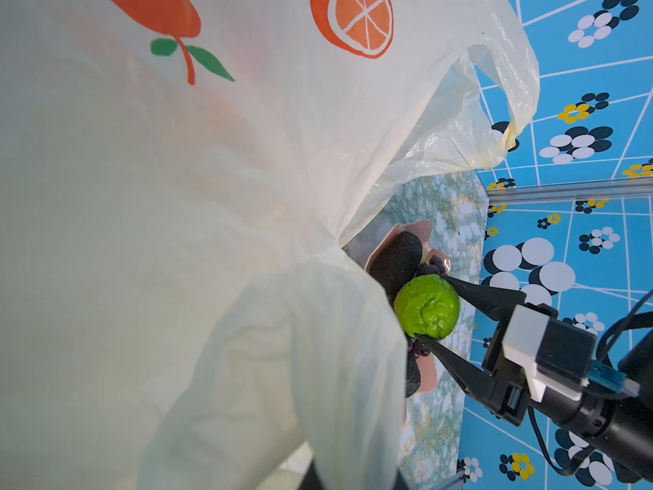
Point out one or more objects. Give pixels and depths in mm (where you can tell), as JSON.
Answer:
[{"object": "green lime", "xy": [428, 305], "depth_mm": 275}, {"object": "film", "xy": [154, 212]}]

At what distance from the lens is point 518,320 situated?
0.18 meters

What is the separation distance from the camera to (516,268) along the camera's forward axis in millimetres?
741

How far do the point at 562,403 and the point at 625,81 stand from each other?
554 millimetres

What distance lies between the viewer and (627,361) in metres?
0.21

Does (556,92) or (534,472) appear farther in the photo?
(534,472)

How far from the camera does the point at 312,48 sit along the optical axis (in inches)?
5.04

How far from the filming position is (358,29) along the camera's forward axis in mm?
134

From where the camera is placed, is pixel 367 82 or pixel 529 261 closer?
pixel 367 82

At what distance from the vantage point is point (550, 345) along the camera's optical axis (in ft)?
0.55

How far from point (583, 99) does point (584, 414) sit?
55.8 cm

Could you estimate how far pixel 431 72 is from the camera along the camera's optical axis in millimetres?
157

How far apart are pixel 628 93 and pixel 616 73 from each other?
0.06m

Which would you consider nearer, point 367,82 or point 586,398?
point 367,82

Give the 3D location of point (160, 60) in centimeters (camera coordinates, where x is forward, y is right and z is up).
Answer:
(12.0, -7.1, 7.5)

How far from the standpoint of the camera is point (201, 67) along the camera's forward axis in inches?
4.83

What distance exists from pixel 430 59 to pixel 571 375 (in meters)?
0.20

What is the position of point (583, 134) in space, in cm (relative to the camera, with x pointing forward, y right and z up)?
(54.3, 57.0, 22.7)
